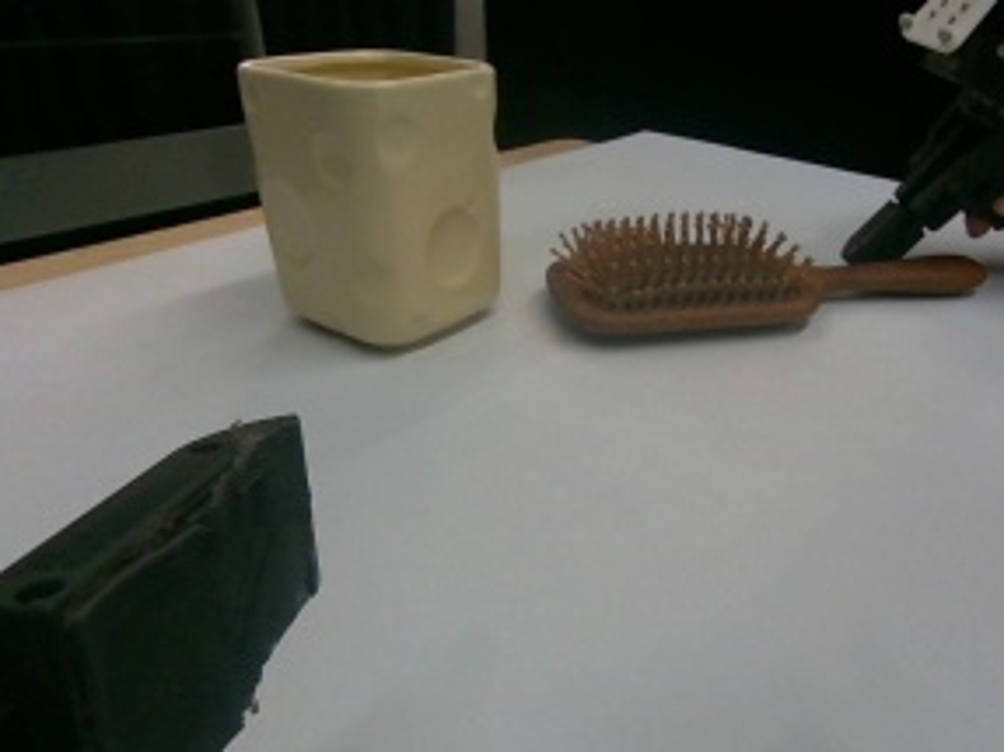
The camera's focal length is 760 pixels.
The cup measures 10.0 cm across.
Between the cup and the wooden hairbrush, the one lying at greater depth is the wooden hairbrush.
Measured point to point, the wooden hairbrush at 680,271 and the cup at 365,117 are 14.7 cm apart.
Looking through the camera, the handle at 939,274 is about 41.0 cm away.
